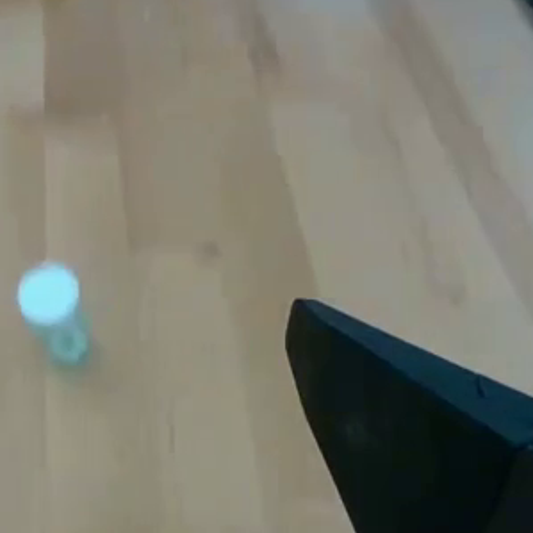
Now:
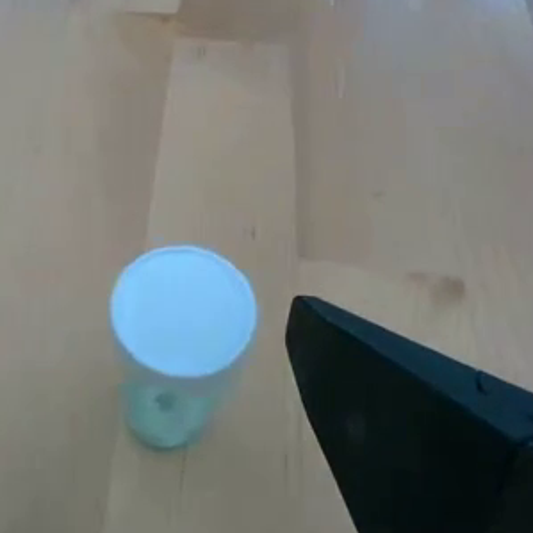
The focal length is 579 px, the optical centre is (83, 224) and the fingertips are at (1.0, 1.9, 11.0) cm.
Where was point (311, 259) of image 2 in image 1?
[137, 249]
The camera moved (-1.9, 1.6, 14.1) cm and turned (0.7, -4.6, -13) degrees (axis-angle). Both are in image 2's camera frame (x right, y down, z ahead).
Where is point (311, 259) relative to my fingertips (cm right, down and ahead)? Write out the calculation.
Same point in image 1: (137, 249)
Lens distortion: small
Corrected for the turn = (137, 249) rotated by (-0.7, 4.6, 13) degrees = (176, 273)
Parallax in x = 176 - 311 = -135 px
Pixels from centre = 176 - 83 = 93 px
Depth = (focal length × move right - pixels from centre × move ahead) / parallax = (579 × (-1.9) - 93 × 14.1) / (-135) = (-1100.1 - 1311.3) / (-135) = -2411.4 / (-135) = 17.9 cm
Right of the camera = (x - centre x) × depth / focal length = (311 - 83) × 17.9 / 579 = 7.0 cm
Down from the camera = (y - centre y) × depth / focal length = (259 - 224) × 17.9 / 579 = 1.1 cm
From the fingertips = (right, down, depth) - fingertips = (7.0, 1.1, 17.9) - (1.0, 1.9, 11.0) = (6.0, -0.8, 6.9) cm
Between the fingers? no
